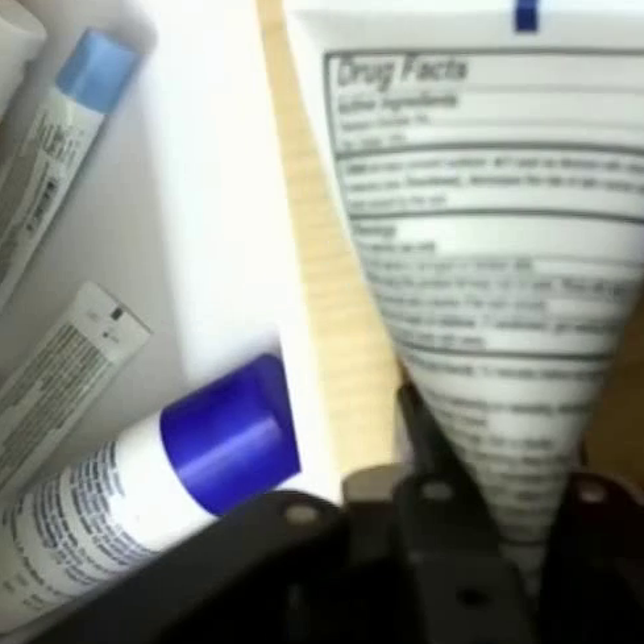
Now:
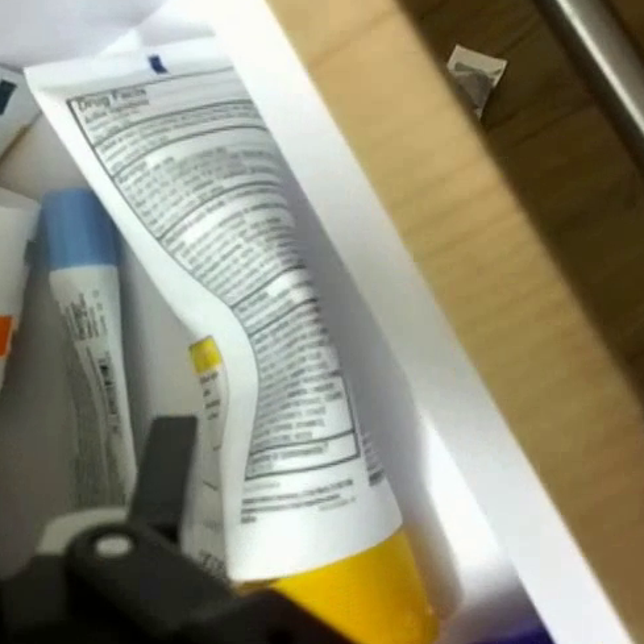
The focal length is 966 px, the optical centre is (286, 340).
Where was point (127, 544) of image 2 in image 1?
on the gripper
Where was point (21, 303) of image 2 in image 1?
[5, 108]
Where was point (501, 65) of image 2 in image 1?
hidden
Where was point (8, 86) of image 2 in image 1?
out of view
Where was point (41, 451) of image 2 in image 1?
out of view
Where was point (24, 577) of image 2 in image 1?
on the gripper
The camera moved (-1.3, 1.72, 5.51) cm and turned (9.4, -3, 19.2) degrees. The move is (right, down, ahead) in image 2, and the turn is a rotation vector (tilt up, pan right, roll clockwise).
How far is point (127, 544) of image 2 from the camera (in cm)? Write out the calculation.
In image 1: it moves with the camera, so can't triangulate
Depth by eye ≈ 11.5 cm
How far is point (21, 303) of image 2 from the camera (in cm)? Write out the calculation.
In image 1: (5, 108)
Lens distortion: small
Corrected for the turn = (5, 108) rotated by (-9.4, 3, -19.2) degrees = (30, 363)
Shift in y = 363 - 303 = 60 px
Pixels from centre = 363 - 340 = 23 px
Depth = (focal length × move down - pixels from centre × move ahead) / shift = (966 × 1.72 - 23 × 5.51) / 60 = (1661.52 - 126.73) / 60 = 1534.79 / 60 = 25.6 cm
